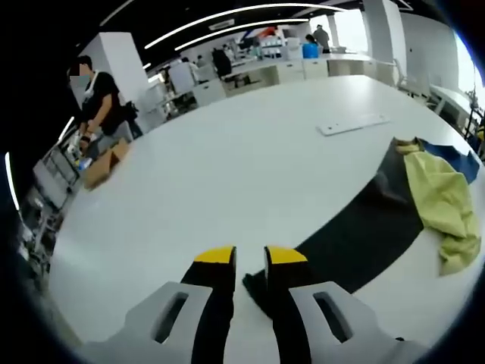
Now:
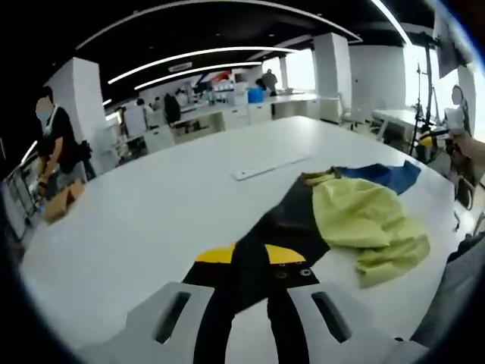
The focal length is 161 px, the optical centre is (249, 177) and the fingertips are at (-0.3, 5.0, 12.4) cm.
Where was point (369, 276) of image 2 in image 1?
[447, 264]
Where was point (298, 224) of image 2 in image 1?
[400, 197]
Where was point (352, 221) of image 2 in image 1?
[440, 204]
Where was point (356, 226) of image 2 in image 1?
[443, 209]
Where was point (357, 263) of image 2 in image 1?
[440, 249]
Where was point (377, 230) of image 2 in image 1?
[458, 219]
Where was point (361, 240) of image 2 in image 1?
[448, 225]
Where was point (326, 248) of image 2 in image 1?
[420, 227]
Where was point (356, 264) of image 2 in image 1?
[440, 250]
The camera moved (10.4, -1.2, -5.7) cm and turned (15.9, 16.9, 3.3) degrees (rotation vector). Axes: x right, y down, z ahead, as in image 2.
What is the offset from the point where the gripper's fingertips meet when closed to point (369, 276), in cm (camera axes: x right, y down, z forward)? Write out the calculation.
Same point in image 1: (447, 264)
Lens distortion: too large to triangulate
Depth by eye ≈ 16.5 cm
Right of the camera ≈ 19.1 cm
Down from the camera ≈ 15.6 cm
Offset = (right, down, depth) - fingertips = (19.1, 15.6, 16.5) - (-0.3, 5.0, 12.4) = (19.4, 10.6, 4.1) cm
If I closed now, would that point be between the fingertips? no
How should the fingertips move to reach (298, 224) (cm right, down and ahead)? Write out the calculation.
Same point in image 1: (400, 197)
Lens distortion: too large to triangulate
Depth by eye ≈ 29.3 cm
Right of the camera ≈ 9.5 cm
Down from the camera ≈ 9.1 cm
Offset = (right, down, depth) - fingertips = (9.5, 9.1, 29.3) - (-0.3, 5.0, 12.4) = (9.8, 4.1, 16.9) cm
If I closed now, would that point be between the fingertips? no
